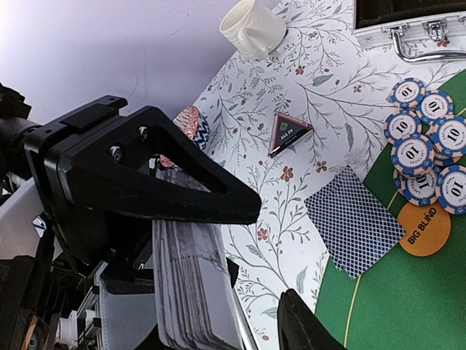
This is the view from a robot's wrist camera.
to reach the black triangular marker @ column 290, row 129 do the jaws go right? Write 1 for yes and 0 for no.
1
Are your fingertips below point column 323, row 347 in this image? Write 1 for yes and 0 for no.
0
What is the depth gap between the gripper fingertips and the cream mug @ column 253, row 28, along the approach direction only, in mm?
approx. 369 mm
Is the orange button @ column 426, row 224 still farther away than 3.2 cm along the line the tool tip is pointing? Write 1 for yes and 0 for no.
1
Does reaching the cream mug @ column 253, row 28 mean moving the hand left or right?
right
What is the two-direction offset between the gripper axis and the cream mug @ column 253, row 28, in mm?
32 mm right, then 149 mm up
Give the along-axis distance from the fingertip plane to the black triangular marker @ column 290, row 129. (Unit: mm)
approx. 233 mm
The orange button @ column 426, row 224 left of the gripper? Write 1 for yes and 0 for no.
0
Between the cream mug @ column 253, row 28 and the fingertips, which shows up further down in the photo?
the fingertips
